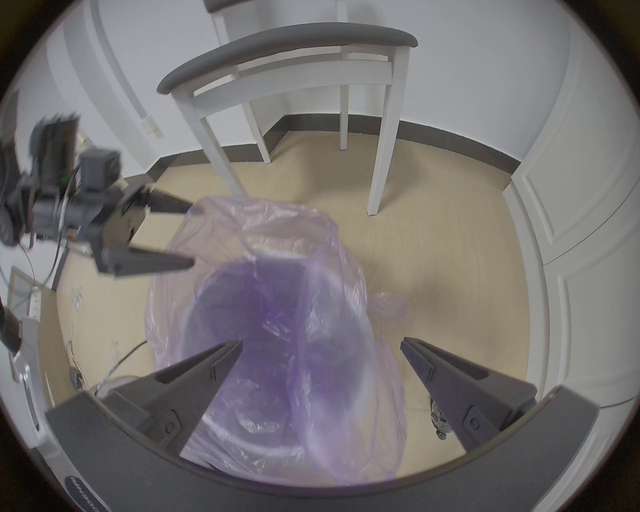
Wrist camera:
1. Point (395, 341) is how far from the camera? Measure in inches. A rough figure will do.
14 inches
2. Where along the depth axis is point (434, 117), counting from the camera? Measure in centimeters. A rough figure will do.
53 centimeters
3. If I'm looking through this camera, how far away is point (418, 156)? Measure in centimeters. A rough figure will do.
61 centimeters
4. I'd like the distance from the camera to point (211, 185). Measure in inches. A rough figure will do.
26 inches
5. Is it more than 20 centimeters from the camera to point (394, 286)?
Yes
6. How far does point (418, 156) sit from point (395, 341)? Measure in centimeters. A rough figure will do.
72 centimeters
